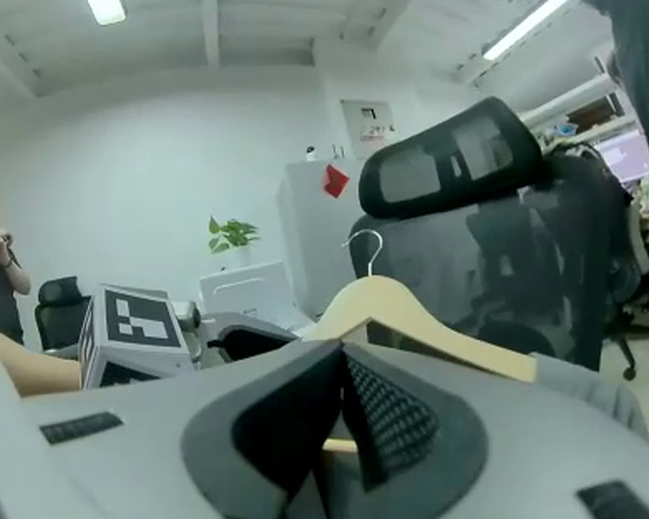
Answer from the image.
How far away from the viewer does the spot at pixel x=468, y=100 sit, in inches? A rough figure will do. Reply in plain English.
The distance between the lens and the spot at pixel x=468, y=100 is 95 inches.
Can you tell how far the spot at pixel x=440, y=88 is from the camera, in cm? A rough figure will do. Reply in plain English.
From the viewpoint of this photo, the spot at pixel x=440, y=88 is 228 centimetres away.
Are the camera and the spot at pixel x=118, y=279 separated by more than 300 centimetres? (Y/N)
N
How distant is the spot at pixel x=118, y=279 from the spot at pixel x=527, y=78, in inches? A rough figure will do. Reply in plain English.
The straight-line distance between the spot at pixel x=527, y=78 and the spot at pixel x=118, y=279 is 175 inches.
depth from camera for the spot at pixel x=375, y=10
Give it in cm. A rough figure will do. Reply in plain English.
In camera coordinates, the spot at pixel x=375, y=10 has a depth of 142 centimetres.
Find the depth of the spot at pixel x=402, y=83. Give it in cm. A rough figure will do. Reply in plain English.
Looking through the camera, the spot at pixel x=402, y=83 is about 187 centimetres away.
